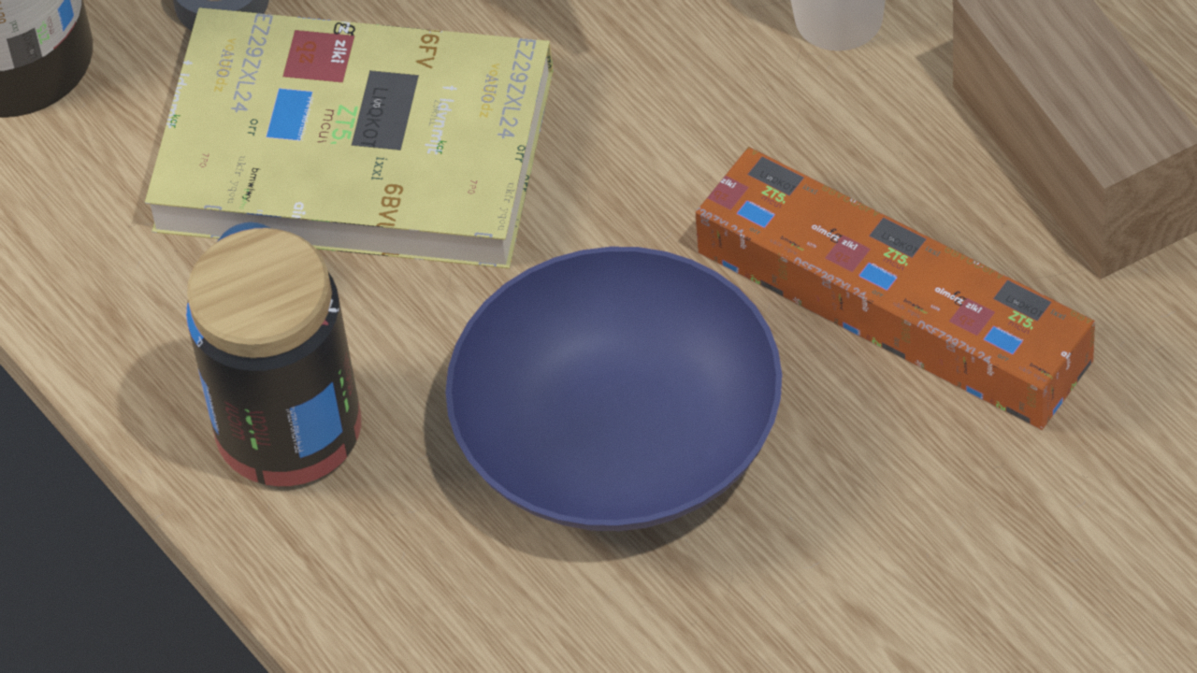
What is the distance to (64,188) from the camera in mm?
2409

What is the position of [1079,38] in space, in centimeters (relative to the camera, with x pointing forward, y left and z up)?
(232.4, -24.3, 15.0)

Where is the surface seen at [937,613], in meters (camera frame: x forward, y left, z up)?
(2.228, -0.164, -0.134)

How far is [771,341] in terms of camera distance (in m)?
2.274

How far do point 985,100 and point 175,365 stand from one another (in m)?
0.437

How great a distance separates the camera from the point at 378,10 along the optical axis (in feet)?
8.082

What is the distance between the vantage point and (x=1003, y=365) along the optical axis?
226.3cm

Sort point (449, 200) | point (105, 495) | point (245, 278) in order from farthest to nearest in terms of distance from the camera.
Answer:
point (105, 495)
point (449, 200)
point (245, 278)

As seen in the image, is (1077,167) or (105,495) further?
(105,495)

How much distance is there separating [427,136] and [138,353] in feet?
0.613

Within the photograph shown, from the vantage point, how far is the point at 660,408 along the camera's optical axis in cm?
230.1

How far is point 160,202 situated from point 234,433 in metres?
0.165

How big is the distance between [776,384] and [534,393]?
130 millimetres

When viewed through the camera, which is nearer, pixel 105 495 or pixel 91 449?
pixel 91 449

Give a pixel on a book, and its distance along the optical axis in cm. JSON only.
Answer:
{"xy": [353, 136], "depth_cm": 238.3}

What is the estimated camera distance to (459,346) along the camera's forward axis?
89.92 inches

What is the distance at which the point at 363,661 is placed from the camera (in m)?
2.233

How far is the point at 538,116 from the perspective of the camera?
2.412 m

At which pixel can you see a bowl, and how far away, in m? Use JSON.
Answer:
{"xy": [613, 388], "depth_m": 2.310}
